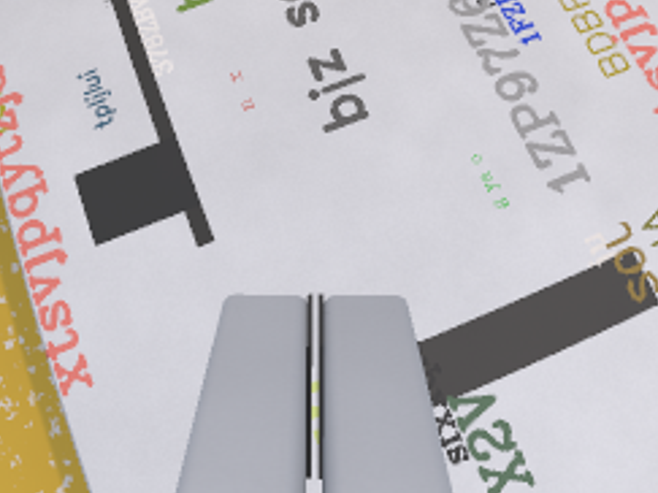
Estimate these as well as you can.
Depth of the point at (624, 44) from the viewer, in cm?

22.9

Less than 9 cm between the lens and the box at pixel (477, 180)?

Nope.

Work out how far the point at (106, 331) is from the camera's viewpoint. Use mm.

210

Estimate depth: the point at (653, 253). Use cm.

21.0

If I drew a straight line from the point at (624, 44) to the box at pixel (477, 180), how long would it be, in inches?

2.3

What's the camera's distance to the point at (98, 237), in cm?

21.7

